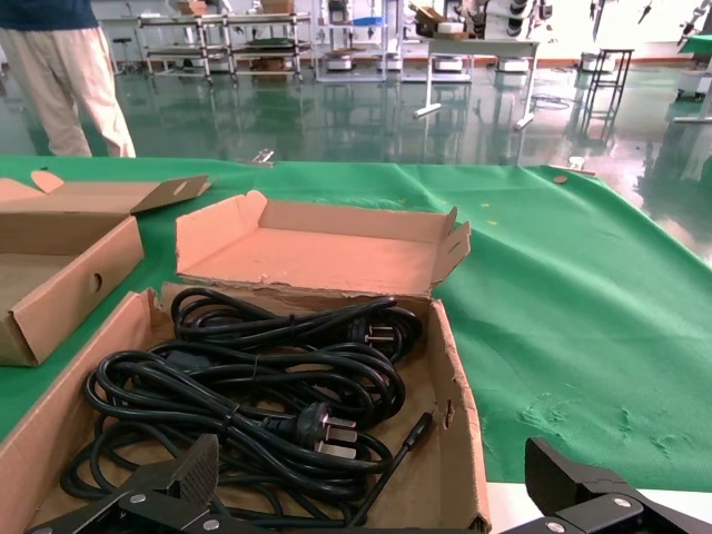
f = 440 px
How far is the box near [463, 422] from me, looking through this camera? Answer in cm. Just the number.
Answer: 24
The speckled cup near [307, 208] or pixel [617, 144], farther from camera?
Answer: not found
